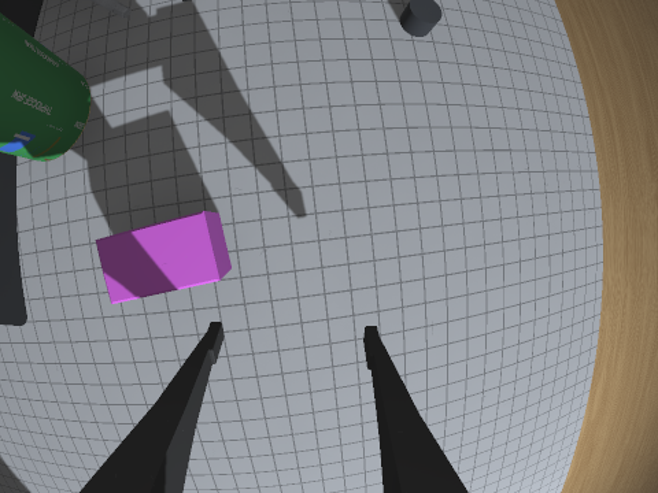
Distance of the block near (165, 256) from the lens?
~0.145 meters
How far from the camera would you say the cylinder near (420, 17) is?
~0.180 meters
What's the camera's distance to the spot at (427, 44)?
~0.203 meters
Who is nearer to the camera, the spot at (575, 460) or the spot at (317, 366)?
the spot at (317, 366)
Kindly provide the distance between the block near (165, 256) and the cylinder near (420, 17).
~0.205 meters
Please determine whether the spot at (514, 310) is closer to the camera than the spot at (288, 102). Write 1 for yes and 0 for no.
0
How far off is the spot at (289, 264) from whoever took this picture?
~0.199 meters
